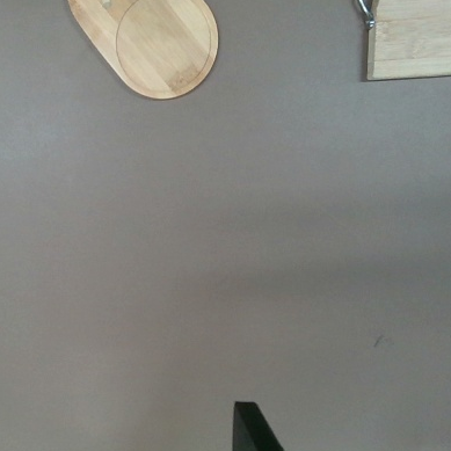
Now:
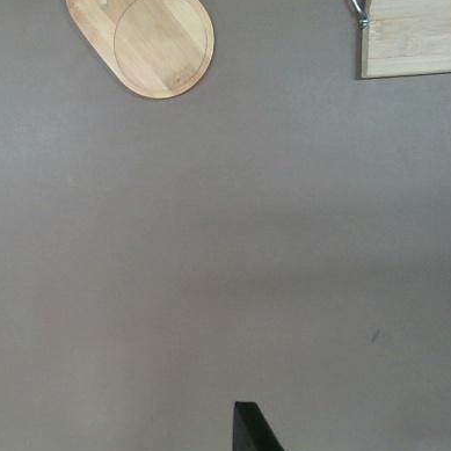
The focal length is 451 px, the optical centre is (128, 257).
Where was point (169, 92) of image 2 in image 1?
[172, 92]
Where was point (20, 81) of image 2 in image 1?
[20, 80]
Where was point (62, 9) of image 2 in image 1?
[63, 7]
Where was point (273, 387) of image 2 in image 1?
[274, 392]
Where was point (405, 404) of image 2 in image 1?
[407, 409]
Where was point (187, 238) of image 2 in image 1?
[188, 240]
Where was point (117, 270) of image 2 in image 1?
[118, 273]
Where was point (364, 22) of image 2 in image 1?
[371, 23]
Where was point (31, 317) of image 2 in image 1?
[30, 319]
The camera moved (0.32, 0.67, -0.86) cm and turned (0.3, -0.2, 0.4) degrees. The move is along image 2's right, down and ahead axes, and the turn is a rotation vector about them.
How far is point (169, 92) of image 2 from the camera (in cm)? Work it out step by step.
Match in image 1: (172, 92)
Lens distortion: small
With the camera's turn undone = (172, 92) rotated by (-0.3, 0.2, -0.4) degrees = (172, 94)
Shift in x = 172 − 169 = 3 px, too small to triangulate
Depth by eye ≈ 58.9 cm
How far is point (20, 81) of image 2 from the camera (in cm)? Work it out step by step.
Match in image 1: (20, 80)
Lens distortion: small
With the camera's turn undone = (20, 80) rotated by (-0.3, 0.2, -0.4) degrees = (21, 84)
Shift in y = 84 − 81 = 3 px, too small to triangulate
Depth by eye ≈ 60.0 cm
